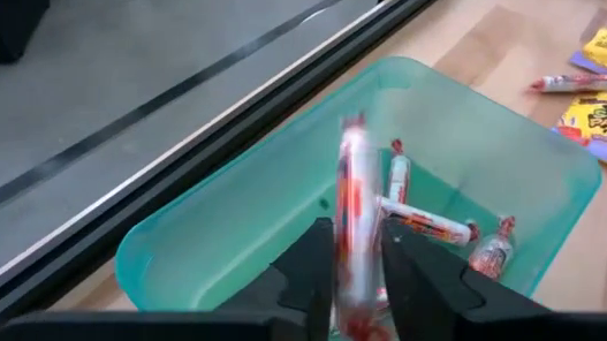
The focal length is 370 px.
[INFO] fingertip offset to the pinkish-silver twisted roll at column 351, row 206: left 2 mm, up 9 mm, back 1 mm
